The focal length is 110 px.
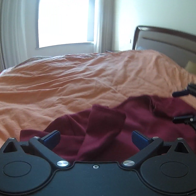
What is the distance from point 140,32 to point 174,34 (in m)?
0.68

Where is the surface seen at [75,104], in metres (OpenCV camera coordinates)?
(-0.067, 0.019, 0.336)

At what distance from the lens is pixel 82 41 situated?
2.95 meters

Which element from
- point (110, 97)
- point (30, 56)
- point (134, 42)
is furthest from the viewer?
point (30, 56)

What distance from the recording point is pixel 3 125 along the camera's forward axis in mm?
208

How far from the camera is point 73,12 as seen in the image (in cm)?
240.7

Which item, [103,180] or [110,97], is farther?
[110,97]

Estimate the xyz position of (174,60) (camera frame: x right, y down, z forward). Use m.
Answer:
(1.044, -0.524, 1.227)

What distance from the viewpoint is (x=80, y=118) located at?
264 millimetres

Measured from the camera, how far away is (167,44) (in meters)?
1.29

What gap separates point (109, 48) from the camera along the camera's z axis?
2.86 m

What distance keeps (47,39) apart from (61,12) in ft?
2.82

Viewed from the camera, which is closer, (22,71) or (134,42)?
(22,71)

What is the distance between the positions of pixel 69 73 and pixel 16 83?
0.26 meters

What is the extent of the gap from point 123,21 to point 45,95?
2683 millimetres

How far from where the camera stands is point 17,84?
1.331 ft

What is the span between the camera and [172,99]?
1.284ft
